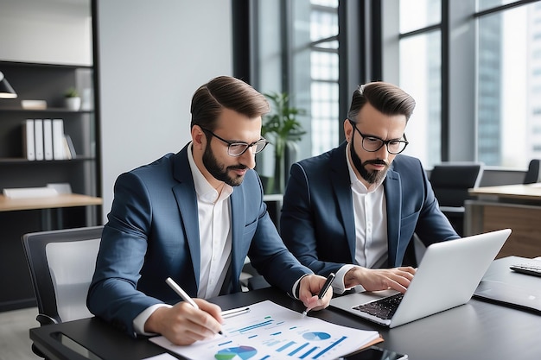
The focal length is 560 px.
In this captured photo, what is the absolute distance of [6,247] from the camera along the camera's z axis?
4.11 meters

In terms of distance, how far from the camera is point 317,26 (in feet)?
17.6

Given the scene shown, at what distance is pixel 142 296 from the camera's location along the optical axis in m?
1.26

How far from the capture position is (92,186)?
4.64 m

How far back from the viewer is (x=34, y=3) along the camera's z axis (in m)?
4.34

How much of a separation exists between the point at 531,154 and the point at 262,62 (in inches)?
111

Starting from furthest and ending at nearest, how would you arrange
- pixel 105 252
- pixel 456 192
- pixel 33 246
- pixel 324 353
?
pixel 456 192
pixel 33 246
pixel 105 252
pixel 324 353

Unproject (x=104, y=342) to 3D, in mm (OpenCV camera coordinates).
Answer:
(-337, 329, 1131)

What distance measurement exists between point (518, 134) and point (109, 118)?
142 inches

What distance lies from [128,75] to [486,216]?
11.1 feet

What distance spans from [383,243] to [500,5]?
3517mm

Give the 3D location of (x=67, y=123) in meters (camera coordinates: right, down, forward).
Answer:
(-1.67, -0.47, 4.59)

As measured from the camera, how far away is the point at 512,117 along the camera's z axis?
15.6 ft

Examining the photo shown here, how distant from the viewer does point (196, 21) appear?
218 inches

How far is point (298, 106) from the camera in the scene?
18.5 feet

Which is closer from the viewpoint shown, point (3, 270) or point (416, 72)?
point (3, 270)

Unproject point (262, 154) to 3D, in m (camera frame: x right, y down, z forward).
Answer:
(-0.09, -0.28, 5.94)

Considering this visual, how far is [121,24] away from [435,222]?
396cm

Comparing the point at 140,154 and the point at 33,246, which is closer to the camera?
the point at 33,246

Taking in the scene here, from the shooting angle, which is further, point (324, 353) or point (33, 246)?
point (33, 246)

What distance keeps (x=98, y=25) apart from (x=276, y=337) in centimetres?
361

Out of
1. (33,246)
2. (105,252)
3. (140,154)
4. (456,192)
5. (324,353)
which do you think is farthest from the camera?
(140,154)

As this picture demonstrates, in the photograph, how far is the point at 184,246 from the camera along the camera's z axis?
61.1 inches
